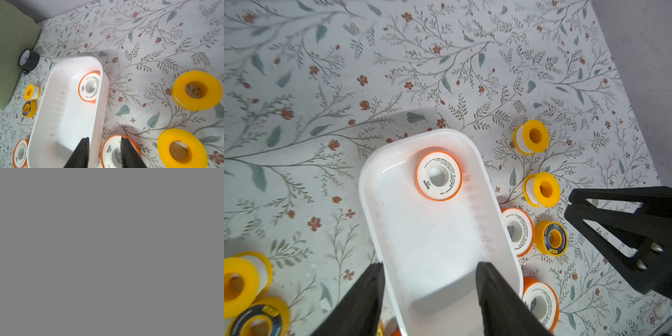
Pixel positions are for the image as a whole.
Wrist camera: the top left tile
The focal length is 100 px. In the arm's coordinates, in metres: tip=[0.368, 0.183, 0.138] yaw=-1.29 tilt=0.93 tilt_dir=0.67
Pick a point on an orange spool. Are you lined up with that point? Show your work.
Orange spool: at (114, 156)
Going straight down, the gripper lands at: (133, 137)
Gap right in the picture ≈ -0.039 m
Gap up in the picture ≈ -0.034 m
Picture right, in the arm's axes = (cos(yaw), sin(yaw)) = (cos(-1.29), sin(-1.29)) = (0.277, -0.961)
Picture up, in the arm's axes = (-sin(yaw), cos(yaw)) = (0.961, 0.277)
Move = gap right × picture right + gap up × picture up = -0.039 × (0.277, -0.961) + (-0.034) × (0.961, 0.277) = (-0.043, 0.028) m
New position = tip + move = (0.368, 0.183) + (-0.043, 0.028) = (0.325, 0.211) m
Distance to move = √((-0.043)² + 0.028²) = 0.051 m
Lined up (within 0.02 m)? 0.051 ≥ 0.02, so no
